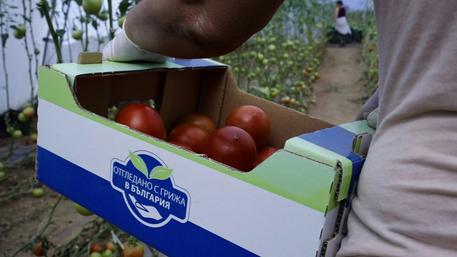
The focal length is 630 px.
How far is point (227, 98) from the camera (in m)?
1.085
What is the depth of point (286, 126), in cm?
100.2
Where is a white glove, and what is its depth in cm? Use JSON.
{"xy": [128, 51], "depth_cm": 88.2}
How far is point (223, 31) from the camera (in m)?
0.698
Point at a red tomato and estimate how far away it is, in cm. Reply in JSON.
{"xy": [232, 148], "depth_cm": 82.8}
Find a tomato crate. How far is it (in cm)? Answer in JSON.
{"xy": [185, 177], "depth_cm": 70.2}
